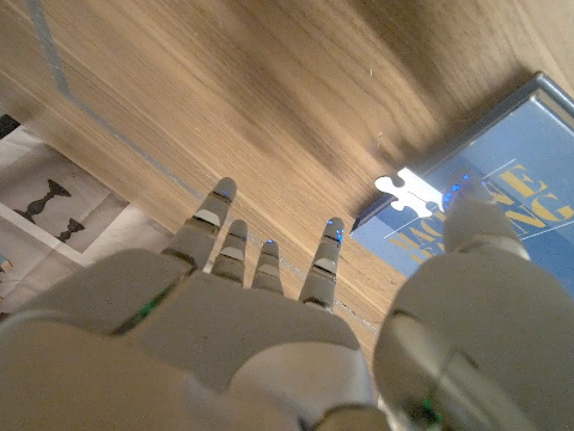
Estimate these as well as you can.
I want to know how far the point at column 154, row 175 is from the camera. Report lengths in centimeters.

42.3 centimeters.

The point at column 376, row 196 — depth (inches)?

9.0 inches.

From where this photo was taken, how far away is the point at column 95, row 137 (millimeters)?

428 millimeters.

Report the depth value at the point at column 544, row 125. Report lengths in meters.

0.114 meters.

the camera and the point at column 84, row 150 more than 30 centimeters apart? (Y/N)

Y.

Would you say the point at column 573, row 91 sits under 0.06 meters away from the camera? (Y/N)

N.

